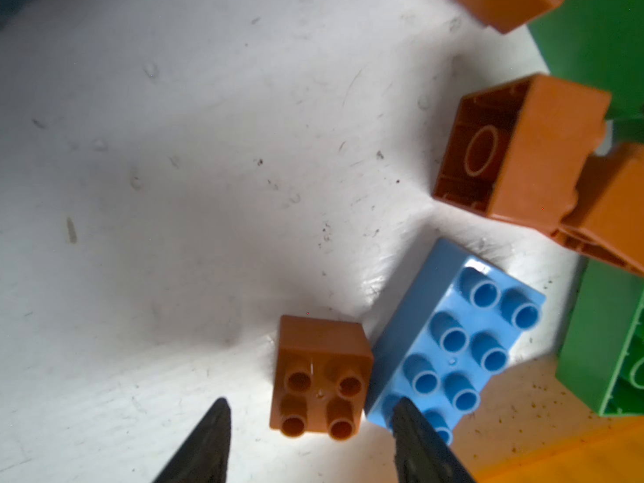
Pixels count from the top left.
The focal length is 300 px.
how wide the brown square brick at <319, 374> is, in mm? Spell it out.
Answer:
Thirty millimetres
Estimate how far from the lens the blue oblong brick at <456, 333> is. I need it in mm. Spell it out.
Answer:
Ninety-five millimetres
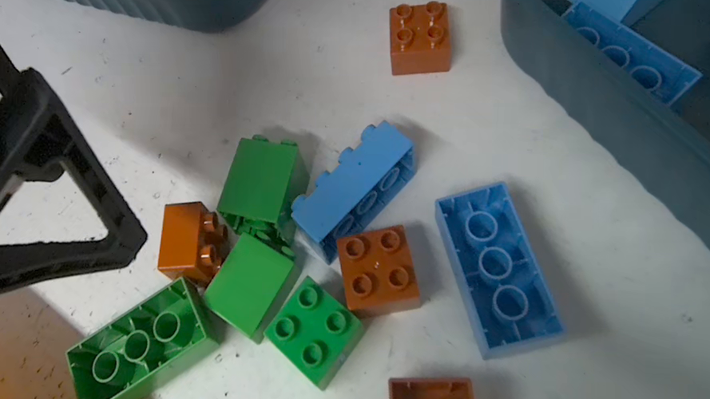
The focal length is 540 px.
how wide the single brown lego at <420, 38> is, in mm? Spell it out.
Answer:
Thirty-two millimetres
Estimate how far from the lens the single brown lego at <420, 38> is. I need it in mm. Spell it out.
Answer:
Two hundred ninety-four millimetres
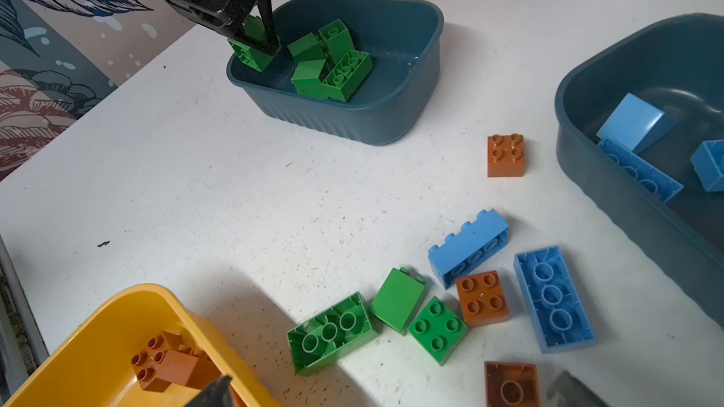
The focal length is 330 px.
Estimate how far from the lens the green tipped brick at <397, 299> is. I need it in mm. Spell it out.
Answer:
Two hundred fifty-six millimetres
